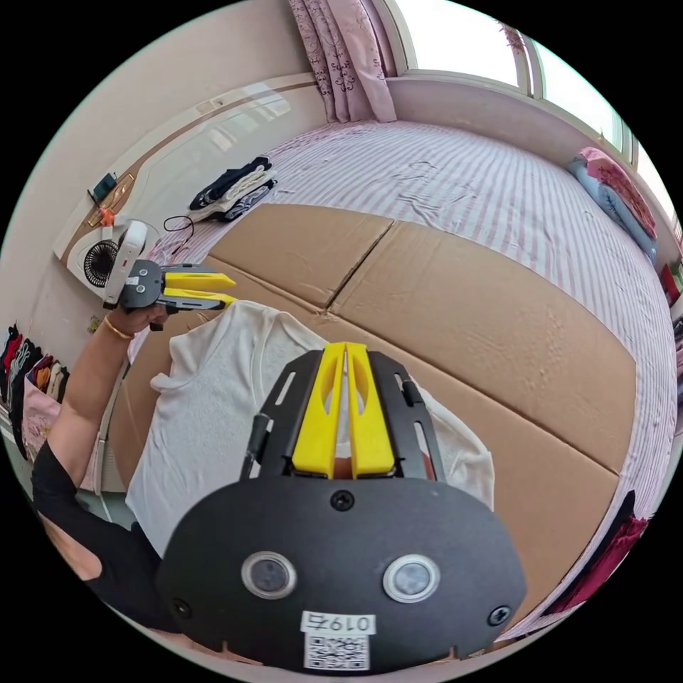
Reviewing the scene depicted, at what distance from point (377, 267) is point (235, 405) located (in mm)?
380

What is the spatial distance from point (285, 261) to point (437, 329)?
37.6 cm

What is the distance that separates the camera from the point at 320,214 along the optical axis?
50.5 centimetres

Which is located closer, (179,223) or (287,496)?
(287,496)

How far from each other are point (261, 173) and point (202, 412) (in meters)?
0.950

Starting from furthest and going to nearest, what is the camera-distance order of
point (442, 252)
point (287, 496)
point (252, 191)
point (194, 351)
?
point (252, 191)
point (194, 351)
point (442, 252)
point (287, 496)

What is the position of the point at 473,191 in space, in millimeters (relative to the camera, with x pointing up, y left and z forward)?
(530, -455, 471)

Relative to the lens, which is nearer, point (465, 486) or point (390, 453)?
point (390, 453)

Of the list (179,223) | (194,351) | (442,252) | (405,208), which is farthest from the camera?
(179,223)

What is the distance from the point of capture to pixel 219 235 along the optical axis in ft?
2.166

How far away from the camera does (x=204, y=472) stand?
0.947 feet

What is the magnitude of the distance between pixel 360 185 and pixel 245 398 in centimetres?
76.2

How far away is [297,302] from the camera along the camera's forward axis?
395 mm

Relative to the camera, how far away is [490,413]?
239mm

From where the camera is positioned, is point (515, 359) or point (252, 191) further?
point (252, 191)

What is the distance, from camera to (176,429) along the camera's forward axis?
1.111ft

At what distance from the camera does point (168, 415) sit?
0.355m

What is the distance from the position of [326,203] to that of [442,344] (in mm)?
584

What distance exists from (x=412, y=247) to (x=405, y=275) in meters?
0.084

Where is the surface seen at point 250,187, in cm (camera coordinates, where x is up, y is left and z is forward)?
(69.2, 38.7, 65.5)

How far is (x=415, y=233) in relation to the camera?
1.297ft

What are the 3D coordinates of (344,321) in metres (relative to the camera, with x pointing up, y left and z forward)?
(0.045, -0.009, 0.354)

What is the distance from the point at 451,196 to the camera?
0.478m
